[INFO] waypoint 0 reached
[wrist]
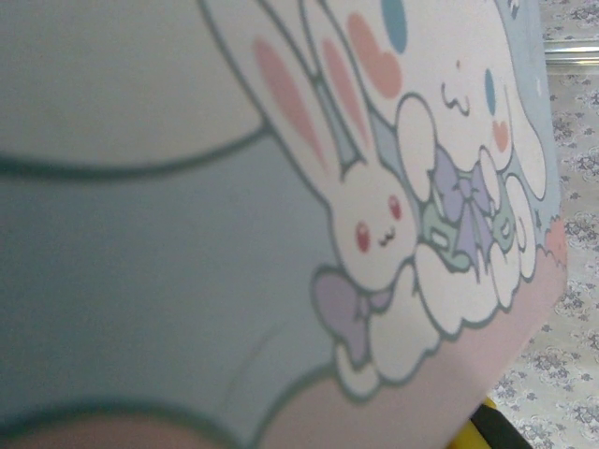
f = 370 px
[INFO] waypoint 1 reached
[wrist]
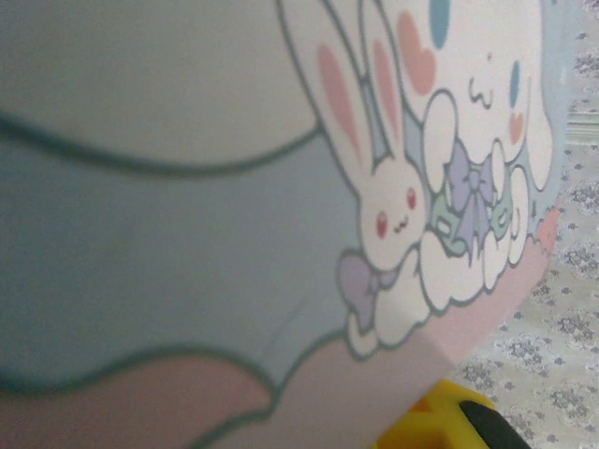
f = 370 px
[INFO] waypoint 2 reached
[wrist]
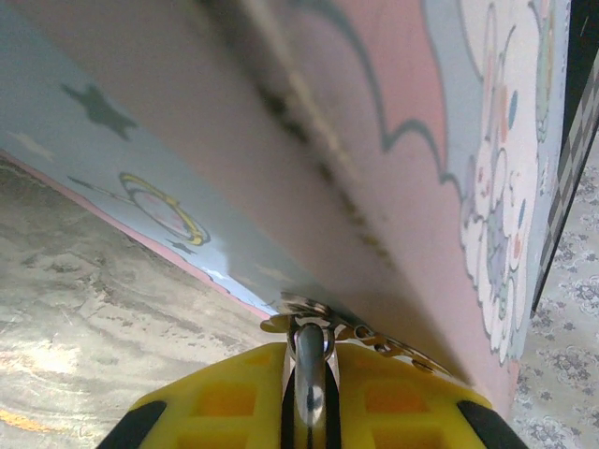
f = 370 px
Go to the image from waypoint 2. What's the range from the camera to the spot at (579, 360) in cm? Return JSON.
{"estimate_cm": 55.9}

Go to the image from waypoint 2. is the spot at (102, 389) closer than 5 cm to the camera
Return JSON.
{"estimate": false}

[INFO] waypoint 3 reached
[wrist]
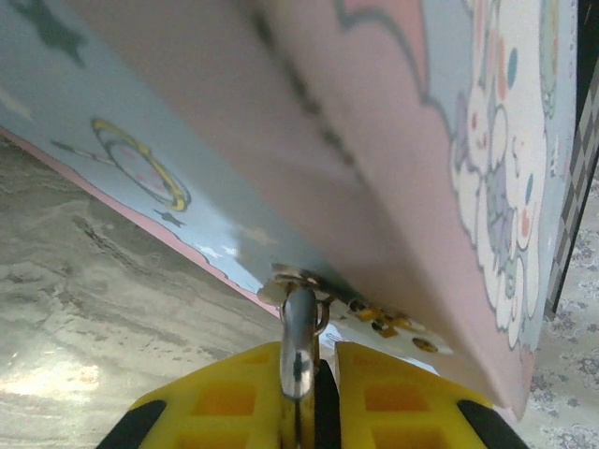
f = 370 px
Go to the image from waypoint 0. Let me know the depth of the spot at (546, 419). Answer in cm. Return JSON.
{"estimate_cm": 58.8}

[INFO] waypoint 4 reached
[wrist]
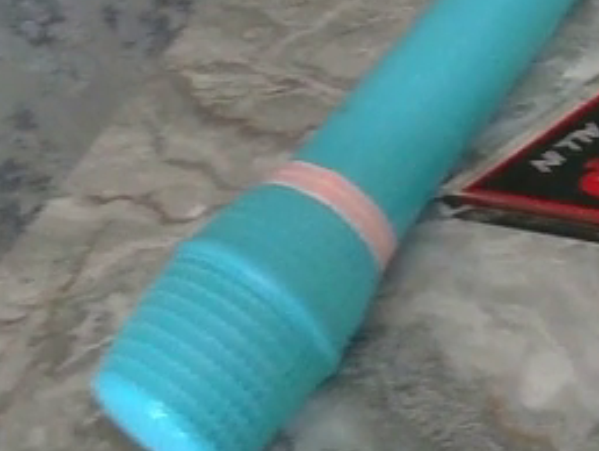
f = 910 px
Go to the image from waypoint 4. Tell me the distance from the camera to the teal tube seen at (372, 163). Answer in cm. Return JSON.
{"estimate_cm": 21.9}

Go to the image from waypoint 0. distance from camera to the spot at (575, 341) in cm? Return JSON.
{"estimate_cm": 59.0}

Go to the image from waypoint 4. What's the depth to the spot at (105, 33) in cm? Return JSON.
{"estimate_cm": 39.9}

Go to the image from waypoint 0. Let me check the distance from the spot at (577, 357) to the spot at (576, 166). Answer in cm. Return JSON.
{"estimate_cm": 32.2}

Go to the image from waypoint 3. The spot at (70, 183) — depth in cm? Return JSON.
{"estimate_cm": 9.1}

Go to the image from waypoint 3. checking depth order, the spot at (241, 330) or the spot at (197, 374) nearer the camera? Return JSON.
{"estimate": "spot at (197, 374)"}

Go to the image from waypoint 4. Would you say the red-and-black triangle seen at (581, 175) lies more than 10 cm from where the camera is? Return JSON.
{"estimate": true}

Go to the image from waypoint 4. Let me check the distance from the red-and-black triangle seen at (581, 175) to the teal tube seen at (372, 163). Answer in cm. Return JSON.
{"estimate_cm": 5.4}

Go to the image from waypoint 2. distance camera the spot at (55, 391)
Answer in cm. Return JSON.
{"estimate_cm": 10.2}

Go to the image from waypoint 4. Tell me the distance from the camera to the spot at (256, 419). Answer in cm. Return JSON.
{"estimate_cm": 19.2}

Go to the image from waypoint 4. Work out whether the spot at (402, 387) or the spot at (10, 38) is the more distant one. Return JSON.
{"estimate": "spot at (10, 38)"}

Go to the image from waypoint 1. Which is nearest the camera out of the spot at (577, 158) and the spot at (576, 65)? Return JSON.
{"estimate": "spot at (576, 65)"}

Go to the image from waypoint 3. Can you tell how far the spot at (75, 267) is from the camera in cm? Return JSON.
{"estimate_cm": 9.6}

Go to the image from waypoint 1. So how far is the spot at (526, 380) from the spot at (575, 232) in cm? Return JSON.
{"estimate_cm": 26.8}

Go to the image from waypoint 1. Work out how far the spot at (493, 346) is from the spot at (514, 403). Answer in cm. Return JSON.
{"estimate_cm": 8.9}

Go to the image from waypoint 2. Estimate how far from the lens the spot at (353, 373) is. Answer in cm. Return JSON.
{"estimate_cm": 7.2}

